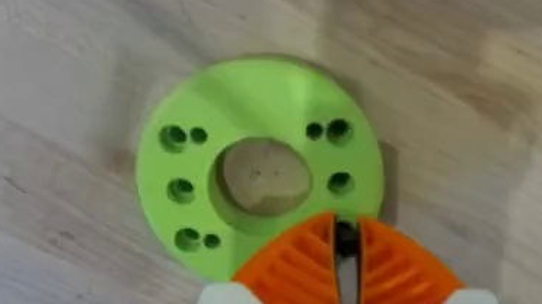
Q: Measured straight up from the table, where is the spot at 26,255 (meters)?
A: Around 0.000m
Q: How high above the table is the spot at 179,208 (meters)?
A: Around 0.020m
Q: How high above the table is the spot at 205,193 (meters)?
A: Around 0.020m
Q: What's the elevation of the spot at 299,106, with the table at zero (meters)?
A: Around 0.019m
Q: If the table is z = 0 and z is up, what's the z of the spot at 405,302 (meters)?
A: Around 0.083m
